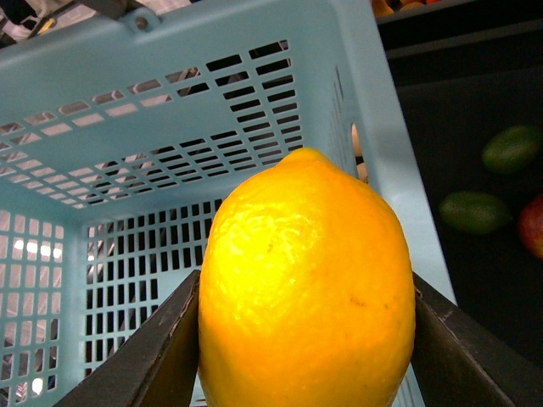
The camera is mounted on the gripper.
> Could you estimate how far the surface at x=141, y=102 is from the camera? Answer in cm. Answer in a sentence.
It's about 24.5 cm away.
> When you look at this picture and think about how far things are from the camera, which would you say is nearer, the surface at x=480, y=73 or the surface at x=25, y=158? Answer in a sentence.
That would be the surface at x=25, y=158.
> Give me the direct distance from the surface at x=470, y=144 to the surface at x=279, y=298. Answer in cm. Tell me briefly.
~55.6 cm
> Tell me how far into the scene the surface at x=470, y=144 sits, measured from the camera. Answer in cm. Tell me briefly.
Depth: 51.8 cm.
